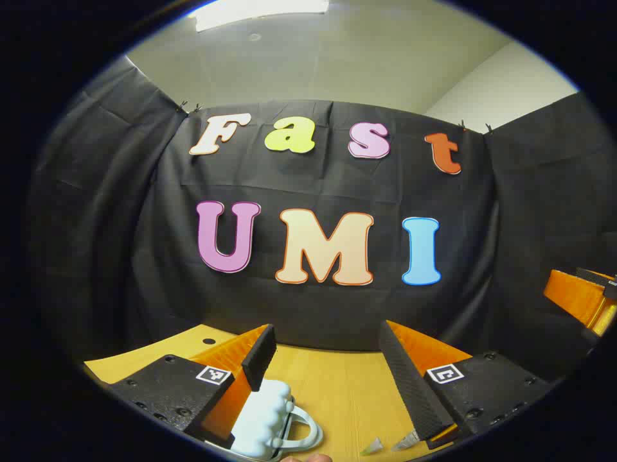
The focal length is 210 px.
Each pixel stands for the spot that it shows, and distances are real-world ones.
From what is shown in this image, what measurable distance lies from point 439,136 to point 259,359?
3.505ft

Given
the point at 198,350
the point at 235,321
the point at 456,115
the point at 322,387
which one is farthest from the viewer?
the point at 456,115

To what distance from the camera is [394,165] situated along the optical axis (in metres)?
0.731

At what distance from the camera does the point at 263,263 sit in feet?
2.360

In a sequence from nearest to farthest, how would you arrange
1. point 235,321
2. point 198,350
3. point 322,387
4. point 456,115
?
point 322,387
point 198,350
point 235,321
point 456,115

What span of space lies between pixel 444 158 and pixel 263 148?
2.629 feet

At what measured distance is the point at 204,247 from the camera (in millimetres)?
752

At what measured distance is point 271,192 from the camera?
2.469 ft

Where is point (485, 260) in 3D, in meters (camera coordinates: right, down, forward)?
(0.714, 0.136, 0.599)

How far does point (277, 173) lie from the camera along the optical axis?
0.773m

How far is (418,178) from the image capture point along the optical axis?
2.331ft

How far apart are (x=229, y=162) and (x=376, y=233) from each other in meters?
0.695

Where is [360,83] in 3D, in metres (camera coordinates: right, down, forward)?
(0.459, -1.682, 1.491)

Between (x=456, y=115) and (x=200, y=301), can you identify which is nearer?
(x=200, y=301)

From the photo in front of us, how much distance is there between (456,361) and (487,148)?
1.229 metres

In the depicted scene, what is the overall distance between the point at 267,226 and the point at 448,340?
886 millimetres

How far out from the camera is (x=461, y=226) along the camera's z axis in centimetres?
65.6

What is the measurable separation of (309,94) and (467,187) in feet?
6.221

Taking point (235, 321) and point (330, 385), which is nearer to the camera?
point (330, 385)

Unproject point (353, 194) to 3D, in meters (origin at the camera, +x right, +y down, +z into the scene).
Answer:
(0.160, -0.153, 0.723)

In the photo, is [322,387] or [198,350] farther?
[198,350]

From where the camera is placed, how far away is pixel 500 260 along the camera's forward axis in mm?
567

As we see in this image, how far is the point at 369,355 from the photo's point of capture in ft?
2.020
